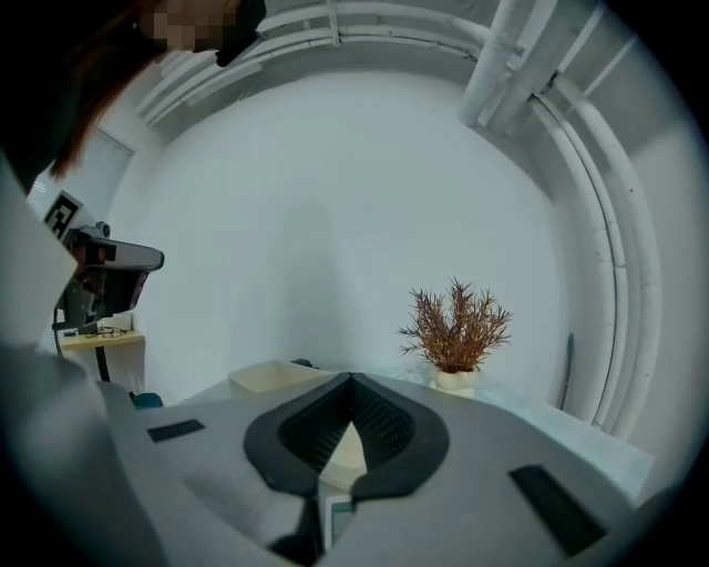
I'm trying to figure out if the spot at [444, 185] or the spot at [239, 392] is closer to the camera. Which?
the spot at [239, 392]
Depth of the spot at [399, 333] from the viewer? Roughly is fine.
564 mm
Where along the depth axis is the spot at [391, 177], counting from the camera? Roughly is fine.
608 mm
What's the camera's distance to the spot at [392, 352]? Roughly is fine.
559 mm
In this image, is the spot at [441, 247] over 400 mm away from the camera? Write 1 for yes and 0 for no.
1
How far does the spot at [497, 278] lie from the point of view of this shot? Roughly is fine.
541 mm
